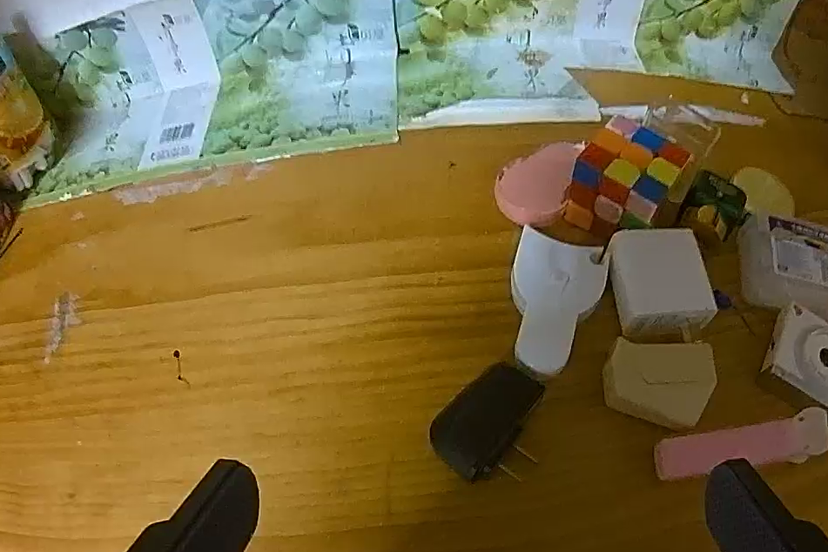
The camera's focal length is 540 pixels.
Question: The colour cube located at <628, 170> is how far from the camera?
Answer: The depth is 29.0 centimetres.

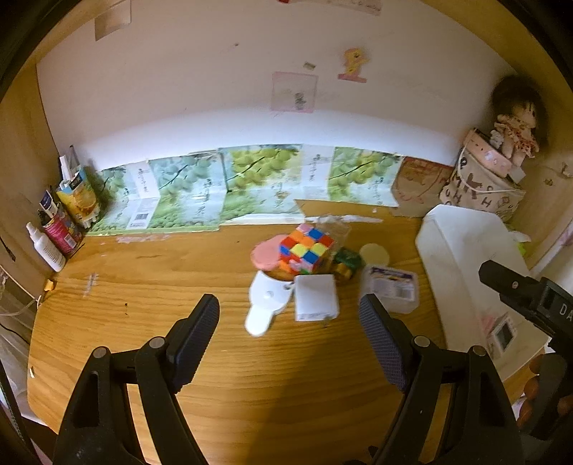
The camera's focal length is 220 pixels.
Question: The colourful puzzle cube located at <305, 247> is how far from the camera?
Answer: The depth is 29.0 centimetres.

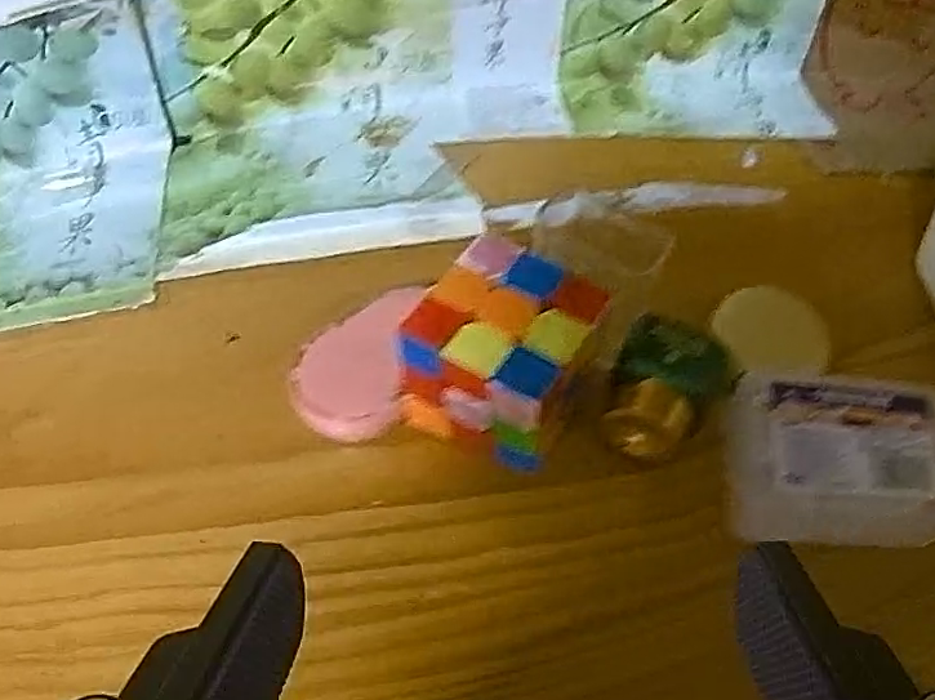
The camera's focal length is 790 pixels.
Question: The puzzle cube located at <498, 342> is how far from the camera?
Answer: The depth is 25.8 centimetres.

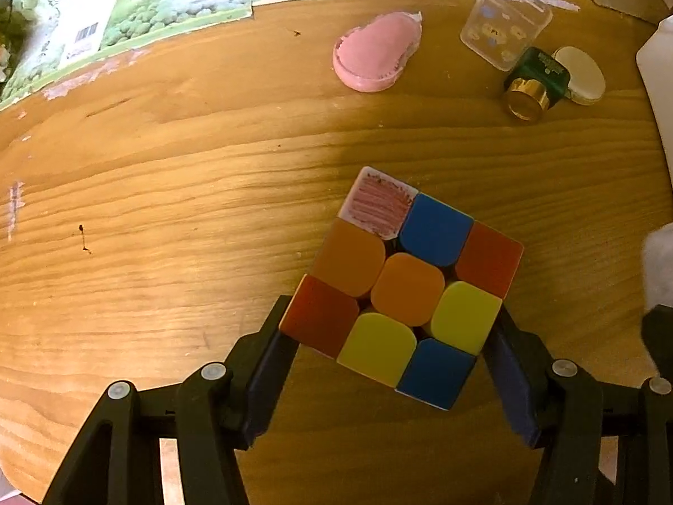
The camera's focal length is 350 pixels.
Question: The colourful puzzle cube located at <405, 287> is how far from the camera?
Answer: The depth is 9.3 centimetres.

